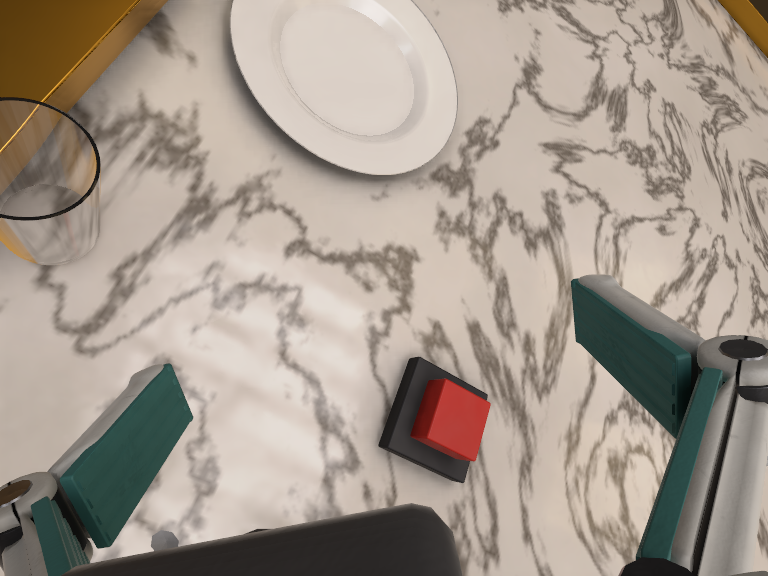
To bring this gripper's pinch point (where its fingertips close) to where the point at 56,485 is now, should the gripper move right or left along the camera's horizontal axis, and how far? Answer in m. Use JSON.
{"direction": "left", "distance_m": 0.078}

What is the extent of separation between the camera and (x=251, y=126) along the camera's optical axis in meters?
0.44

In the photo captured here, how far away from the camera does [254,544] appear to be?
0.03 metres

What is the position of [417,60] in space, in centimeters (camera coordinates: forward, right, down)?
(54.8, 3.9, -26.5)

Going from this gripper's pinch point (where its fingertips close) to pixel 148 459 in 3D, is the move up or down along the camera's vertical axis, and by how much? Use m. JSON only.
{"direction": "down", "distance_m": 0.031}

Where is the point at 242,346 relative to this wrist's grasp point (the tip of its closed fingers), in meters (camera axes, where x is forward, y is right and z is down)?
(0.223, -0.115, 0.026)

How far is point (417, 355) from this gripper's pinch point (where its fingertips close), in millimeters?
307

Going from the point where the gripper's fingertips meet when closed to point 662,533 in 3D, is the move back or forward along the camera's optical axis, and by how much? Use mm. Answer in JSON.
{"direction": "back", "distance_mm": 102}

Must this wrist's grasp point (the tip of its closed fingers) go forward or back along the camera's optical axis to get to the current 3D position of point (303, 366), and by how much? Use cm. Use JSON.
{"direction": "forward", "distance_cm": 24.4}

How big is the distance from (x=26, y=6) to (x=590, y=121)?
67.8 centimetres

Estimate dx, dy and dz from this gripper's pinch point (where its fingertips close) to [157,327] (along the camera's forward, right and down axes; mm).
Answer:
(196, -174, 8)

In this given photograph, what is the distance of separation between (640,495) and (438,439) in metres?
0.34

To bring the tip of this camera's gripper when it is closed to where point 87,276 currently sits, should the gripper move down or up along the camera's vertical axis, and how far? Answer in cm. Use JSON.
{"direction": "up", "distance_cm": 3.1}

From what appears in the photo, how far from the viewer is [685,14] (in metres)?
0.95

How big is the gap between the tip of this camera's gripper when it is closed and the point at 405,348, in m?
0.30

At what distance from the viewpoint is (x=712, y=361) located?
10.3 cm

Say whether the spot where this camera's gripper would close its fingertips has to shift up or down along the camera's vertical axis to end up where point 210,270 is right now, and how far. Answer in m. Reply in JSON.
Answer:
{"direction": "up", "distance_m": 0.037}

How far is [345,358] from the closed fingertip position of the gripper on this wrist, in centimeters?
27.0

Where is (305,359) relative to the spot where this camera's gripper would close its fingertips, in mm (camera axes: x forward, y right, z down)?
(246, -66, 41)

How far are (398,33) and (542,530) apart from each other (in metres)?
0.57
